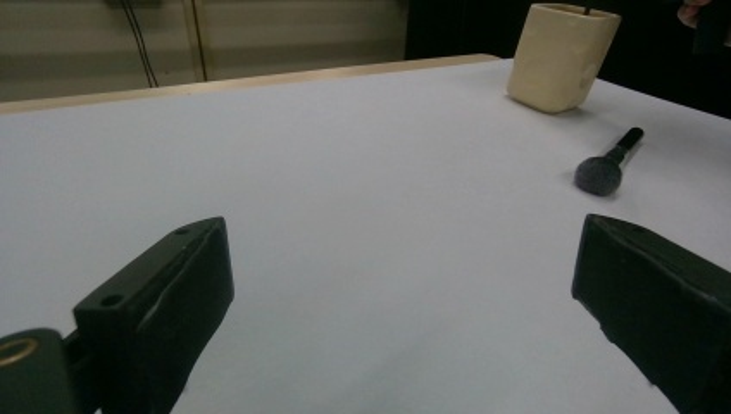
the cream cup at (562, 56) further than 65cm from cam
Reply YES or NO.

NO.

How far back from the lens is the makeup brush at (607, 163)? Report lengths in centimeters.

30.7

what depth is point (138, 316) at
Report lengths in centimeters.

6.0

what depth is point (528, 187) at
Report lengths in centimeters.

31.1

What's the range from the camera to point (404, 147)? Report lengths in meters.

0.347

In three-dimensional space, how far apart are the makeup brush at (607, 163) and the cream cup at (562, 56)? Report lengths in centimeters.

17.0

